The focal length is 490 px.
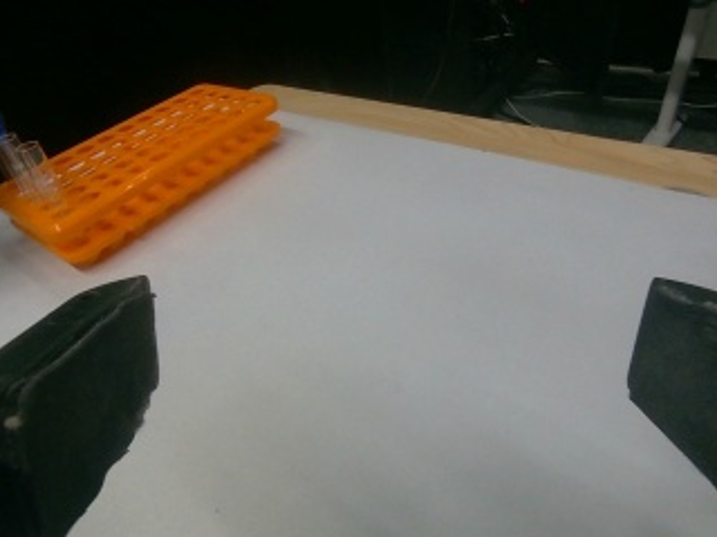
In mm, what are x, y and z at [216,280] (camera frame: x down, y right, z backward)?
(9, -102, -346)

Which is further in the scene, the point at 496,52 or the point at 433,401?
the point at 496,52

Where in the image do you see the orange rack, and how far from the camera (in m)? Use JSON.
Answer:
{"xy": [146, 157], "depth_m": 0.407}

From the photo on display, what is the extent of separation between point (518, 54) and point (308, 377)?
193.3 centimetres

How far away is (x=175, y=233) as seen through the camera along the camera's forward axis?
39.7cm

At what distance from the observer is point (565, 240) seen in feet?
1.078

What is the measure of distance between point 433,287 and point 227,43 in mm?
1243

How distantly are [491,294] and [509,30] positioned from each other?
176.5cm

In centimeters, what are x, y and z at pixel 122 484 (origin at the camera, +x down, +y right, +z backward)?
(10.7, -11.7, -23.6)

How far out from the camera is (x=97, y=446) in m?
0.068

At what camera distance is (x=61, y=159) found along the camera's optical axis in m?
0.428

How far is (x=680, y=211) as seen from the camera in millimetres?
335

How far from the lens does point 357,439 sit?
0.239 metres

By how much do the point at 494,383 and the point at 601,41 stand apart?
5.237ft

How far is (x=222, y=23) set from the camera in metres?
1.275

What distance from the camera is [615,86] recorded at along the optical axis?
1.867 m

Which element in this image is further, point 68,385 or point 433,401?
point 433,401

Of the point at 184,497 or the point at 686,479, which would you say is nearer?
the point at 686,479
